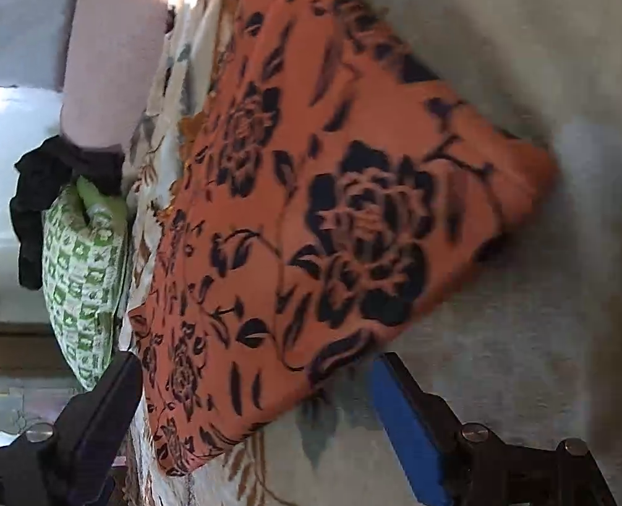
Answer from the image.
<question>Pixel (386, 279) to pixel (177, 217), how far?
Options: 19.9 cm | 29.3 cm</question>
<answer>29.3 cm</answer>
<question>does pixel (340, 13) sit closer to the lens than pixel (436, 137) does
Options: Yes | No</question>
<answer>No</answer>
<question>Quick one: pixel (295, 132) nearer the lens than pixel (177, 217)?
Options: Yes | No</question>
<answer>Yes</answer>
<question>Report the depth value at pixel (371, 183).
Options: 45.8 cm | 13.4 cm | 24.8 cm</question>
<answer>13.4 cm</answer>
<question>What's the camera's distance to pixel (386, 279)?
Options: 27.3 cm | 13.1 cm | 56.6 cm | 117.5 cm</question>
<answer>13.1 cm</answer>
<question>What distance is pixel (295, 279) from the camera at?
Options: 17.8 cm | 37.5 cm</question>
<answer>17.8 cm</answer>
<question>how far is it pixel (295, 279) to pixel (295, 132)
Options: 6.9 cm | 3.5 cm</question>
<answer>6.9 cm</answer>
